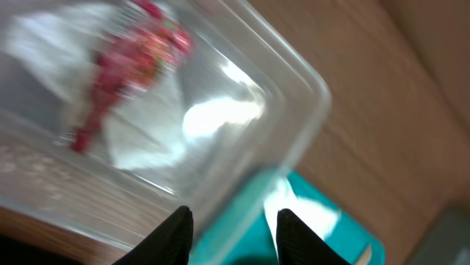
> For reaching the white napkin located at column 53, row 37, does the teal tray located at column 252, row 250 go up or down in the picture?
up
> Locate the white napkin located at column 53, row 37 first; is the teal tray located at column 252, row 250 on its left or right side in the image?
right
> For the white napkin located at column 53, row 37 to reach the teal tray located at column 252, row 250, which depth direction relative to the camera is needed: farther or closer?
farther
